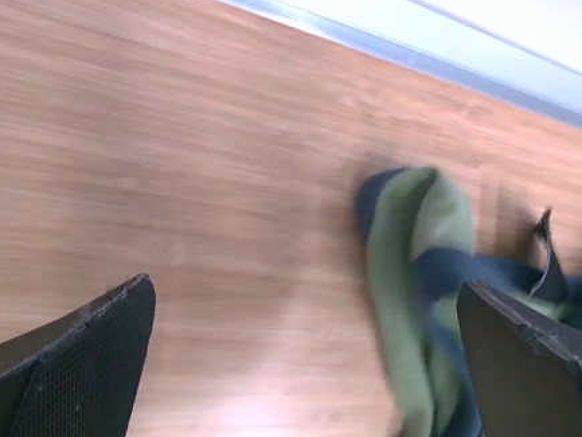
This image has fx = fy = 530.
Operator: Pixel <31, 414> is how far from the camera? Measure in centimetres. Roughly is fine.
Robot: Close to 8 cm.
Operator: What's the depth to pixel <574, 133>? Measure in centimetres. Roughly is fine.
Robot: I'd estimate 24 cm.
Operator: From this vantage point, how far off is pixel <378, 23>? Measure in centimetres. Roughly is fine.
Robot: Roughly 20 cm.
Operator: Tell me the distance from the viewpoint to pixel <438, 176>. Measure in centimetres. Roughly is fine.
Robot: Its depth is about 20 cm.
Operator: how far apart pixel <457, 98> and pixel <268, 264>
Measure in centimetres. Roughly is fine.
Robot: They're about 11 cm apart.
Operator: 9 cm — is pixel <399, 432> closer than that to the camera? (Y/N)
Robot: N
